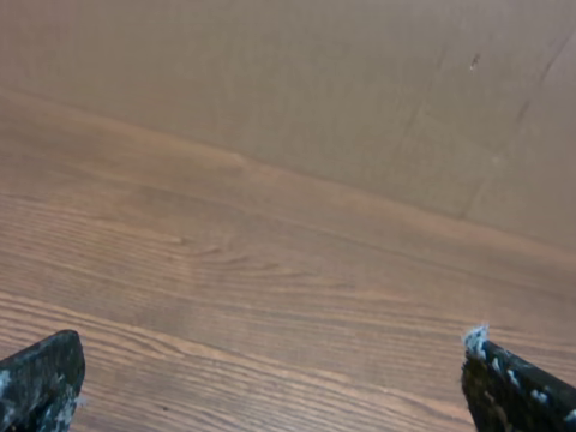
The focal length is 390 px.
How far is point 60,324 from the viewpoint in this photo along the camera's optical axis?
10.76 inches

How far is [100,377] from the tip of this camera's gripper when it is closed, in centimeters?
20.8

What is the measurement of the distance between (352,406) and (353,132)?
0.41 meters

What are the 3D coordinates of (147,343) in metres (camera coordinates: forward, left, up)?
(0.282, 0.103, -0.093)

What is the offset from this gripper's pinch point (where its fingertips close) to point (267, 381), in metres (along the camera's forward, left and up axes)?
(0.189, 0.012, -0.087)

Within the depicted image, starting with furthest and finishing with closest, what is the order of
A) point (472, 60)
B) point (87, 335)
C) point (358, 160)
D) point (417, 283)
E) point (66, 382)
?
point (358, 160) > point (472, 60) > point (417, 283) > point (87, 335) > point (66, 382)

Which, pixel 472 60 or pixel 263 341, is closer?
pixel 263 341

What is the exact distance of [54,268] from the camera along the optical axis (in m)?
0.32

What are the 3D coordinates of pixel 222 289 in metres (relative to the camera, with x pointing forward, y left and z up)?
(0.351, 0.059, -0.066)

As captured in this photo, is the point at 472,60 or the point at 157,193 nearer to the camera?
the point at 157,193

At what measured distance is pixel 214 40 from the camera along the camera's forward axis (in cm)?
54.5

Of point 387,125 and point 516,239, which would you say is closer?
point 387,125

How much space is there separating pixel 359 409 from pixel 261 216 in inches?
9.90

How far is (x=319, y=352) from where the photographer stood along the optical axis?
1.055 ft

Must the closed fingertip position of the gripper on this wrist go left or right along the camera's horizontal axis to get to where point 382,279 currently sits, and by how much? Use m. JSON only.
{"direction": "right", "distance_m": 0.108}

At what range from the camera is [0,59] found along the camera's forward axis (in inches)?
22.62

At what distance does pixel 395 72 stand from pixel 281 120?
0.580ft

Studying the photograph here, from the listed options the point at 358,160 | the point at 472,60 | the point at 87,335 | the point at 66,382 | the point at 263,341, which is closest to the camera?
the point at 66,382

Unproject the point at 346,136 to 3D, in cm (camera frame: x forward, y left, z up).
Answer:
(60.1, -8.9, 12.2)

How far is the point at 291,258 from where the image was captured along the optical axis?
42.0cm

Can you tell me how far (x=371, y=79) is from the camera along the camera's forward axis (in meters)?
0.56

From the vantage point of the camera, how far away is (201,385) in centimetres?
26.6

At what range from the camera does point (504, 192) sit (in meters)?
0.63

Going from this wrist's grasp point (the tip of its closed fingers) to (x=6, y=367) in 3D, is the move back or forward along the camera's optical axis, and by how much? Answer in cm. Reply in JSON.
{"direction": "back", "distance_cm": 2.5}

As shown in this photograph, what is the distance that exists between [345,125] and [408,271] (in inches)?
9.71

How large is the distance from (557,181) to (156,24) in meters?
0.65

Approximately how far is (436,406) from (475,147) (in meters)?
0.42
